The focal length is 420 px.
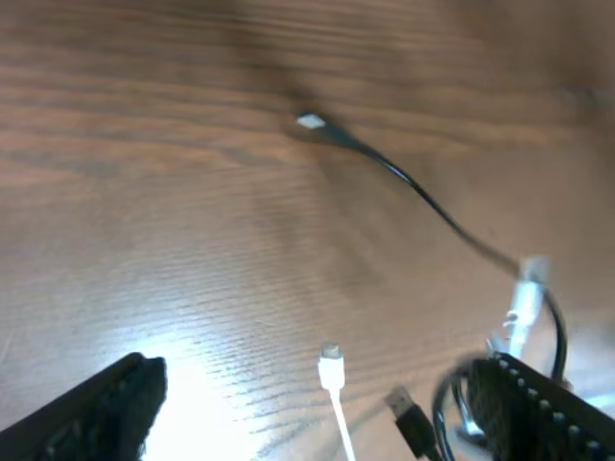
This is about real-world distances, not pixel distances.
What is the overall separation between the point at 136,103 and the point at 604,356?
48.6cm

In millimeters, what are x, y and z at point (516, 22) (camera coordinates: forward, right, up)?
(343, 177, 176)

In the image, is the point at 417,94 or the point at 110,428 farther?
the point at 417,94

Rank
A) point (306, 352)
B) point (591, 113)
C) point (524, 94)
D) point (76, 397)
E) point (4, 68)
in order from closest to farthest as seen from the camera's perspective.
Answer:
point (76, 397) → point (4, 68) → point (306, 352) → point (524, 94) → point (591, 113)

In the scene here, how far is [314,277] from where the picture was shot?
29.0cm

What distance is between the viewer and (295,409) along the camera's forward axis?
29.2 centimetres

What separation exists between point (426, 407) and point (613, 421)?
300 mm

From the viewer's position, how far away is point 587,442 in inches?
2.36

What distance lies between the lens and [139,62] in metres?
0.241

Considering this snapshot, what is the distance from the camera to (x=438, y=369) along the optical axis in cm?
33.7

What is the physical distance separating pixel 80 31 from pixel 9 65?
0.131ft

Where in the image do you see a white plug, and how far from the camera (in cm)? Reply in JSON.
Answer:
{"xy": [331, 372], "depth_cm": 30.1}

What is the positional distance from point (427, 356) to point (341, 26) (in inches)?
10.13

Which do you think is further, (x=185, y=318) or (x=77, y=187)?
(x=185, y=318)

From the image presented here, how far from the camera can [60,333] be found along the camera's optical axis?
0.236 meters

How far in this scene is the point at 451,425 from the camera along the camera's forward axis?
34.6 cm

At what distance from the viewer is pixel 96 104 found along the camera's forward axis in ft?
0.770

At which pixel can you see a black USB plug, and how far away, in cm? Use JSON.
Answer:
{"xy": [406, 412], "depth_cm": 32.9}

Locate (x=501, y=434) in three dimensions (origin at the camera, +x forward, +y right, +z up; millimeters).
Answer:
(87, 42, -44)
